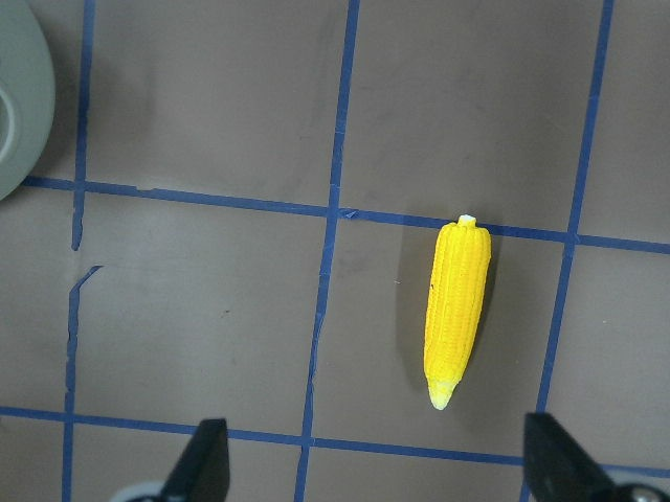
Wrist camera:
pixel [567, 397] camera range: 19.7 inches
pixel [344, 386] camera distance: 19.6 inches
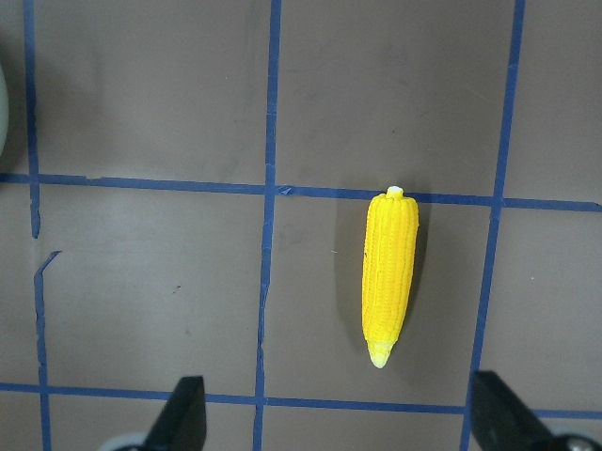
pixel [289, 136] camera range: 17.4 inches
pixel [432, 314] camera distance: 18.7 inches
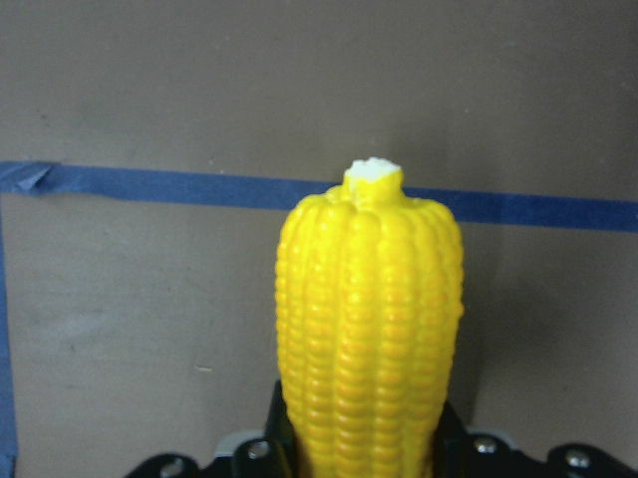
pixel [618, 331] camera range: 6.2 inches
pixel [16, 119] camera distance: 5.6 inches
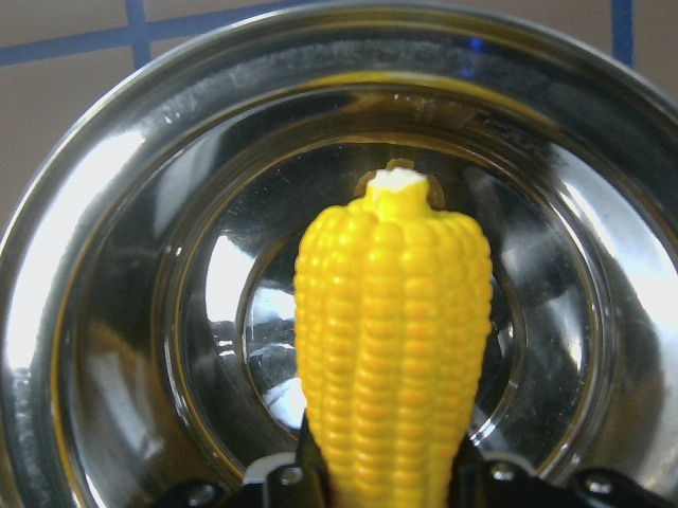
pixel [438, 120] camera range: 6.5 inches
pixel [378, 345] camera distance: 4.3 inches
